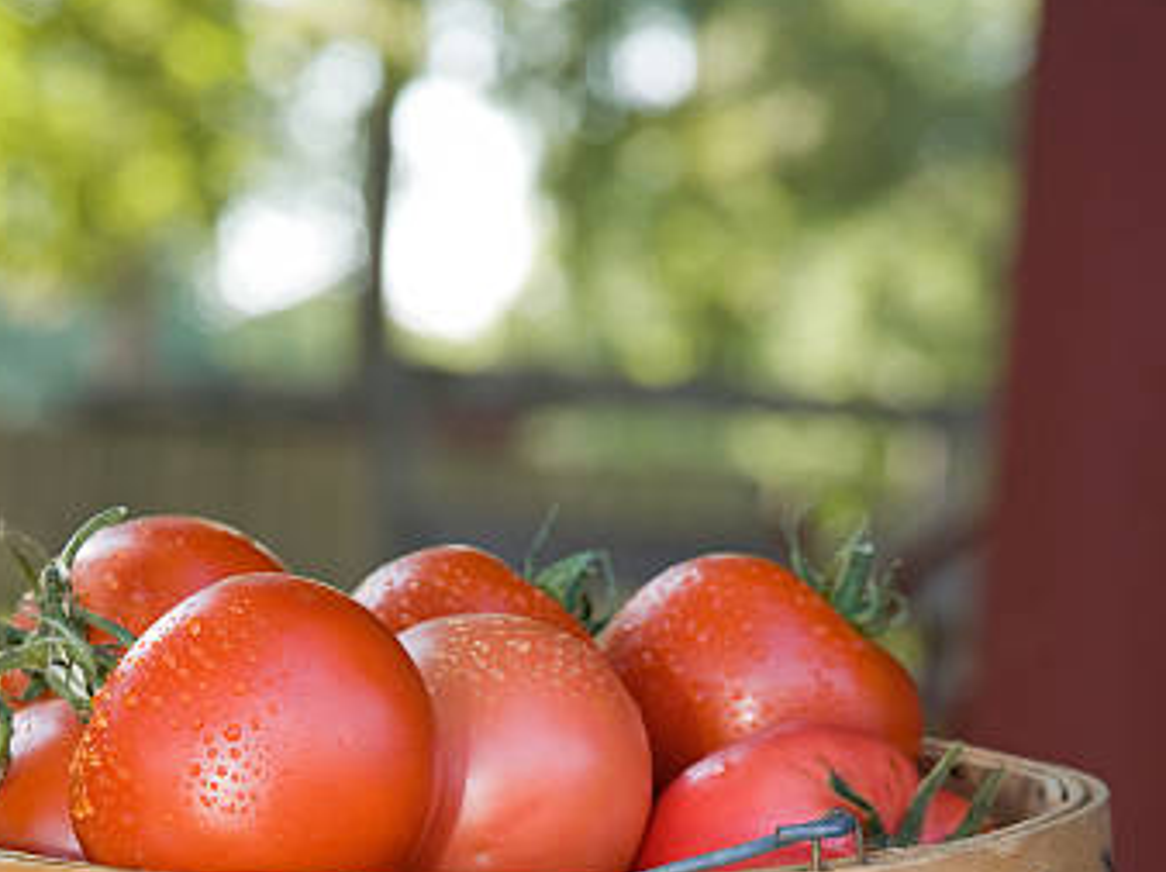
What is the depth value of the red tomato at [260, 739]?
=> 32.6 in
